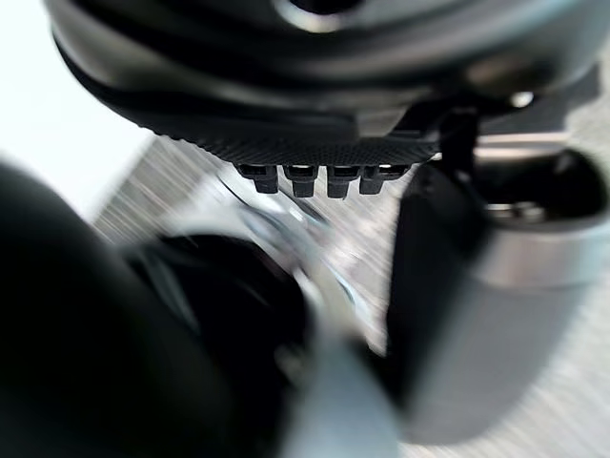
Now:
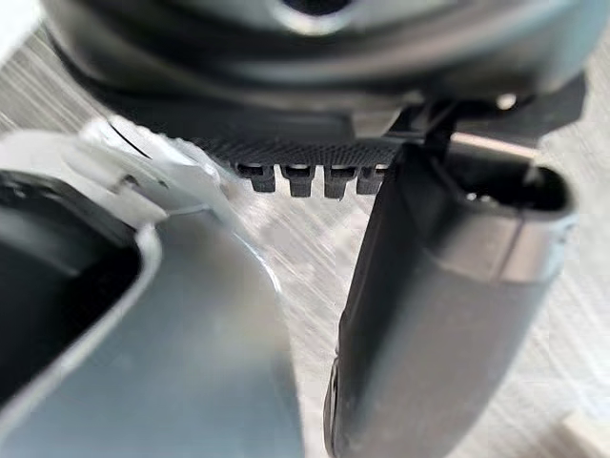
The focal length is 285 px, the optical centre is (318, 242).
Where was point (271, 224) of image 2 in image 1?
[364, 256]
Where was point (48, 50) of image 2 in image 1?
hidden
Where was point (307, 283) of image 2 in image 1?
hidden
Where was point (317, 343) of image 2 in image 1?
hidden
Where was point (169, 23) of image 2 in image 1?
on the gripper
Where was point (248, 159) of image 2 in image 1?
on the gripper
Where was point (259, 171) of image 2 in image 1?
on the gripper
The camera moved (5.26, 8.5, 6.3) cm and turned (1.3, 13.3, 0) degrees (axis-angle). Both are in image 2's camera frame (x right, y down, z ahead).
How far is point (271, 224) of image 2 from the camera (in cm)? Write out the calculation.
In image 1: (364, 256)
Lens distortion: small
With the camera's turn undone = (364, 256) rotated by (-1.3, -13.3, 0) degrees = (297, 262)
Parallax in y = 262 − 224 = 38 px
Pixels from centre = 262 − 242 = 20 px
Depth = (focal length × move down − pixels from centre × move ahead) ÷ parallax = (285 × 8.5 − 20 × 6.3) ÷ 38 = (2422.5 − 126) ÷ 38 = 2296.5 ÷ 38 = 60.4 cm
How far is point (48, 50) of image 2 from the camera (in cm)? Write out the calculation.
In image 1: hidden, so can't triangulate
Depth ≈ 46.6 cm
